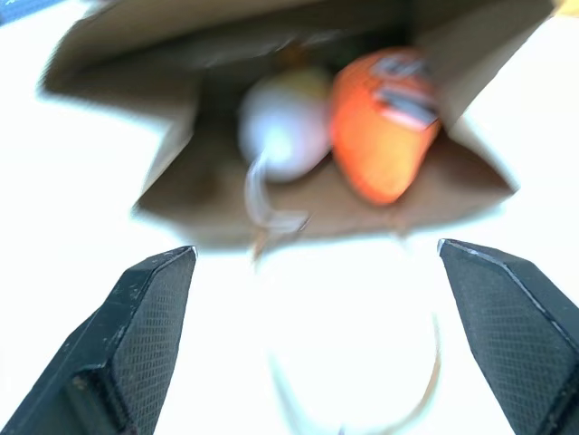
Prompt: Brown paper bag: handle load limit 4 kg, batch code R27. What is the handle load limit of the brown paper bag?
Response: The handle load limit of the brown paper bag is 4 kg.

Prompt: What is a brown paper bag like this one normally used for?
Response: It is normally used for holding and carrying things such as shopping or gifts.

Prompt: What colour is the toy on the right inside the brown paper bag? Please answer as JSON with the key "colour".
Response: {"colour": "orange"}

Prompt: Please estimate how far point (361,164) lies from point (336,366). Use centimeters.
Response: 10.6

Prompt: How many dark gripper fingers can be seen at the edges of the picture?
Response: There are two gripper fingers in view.

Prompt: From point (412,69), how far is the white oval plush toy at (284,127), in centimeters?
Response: 7.8

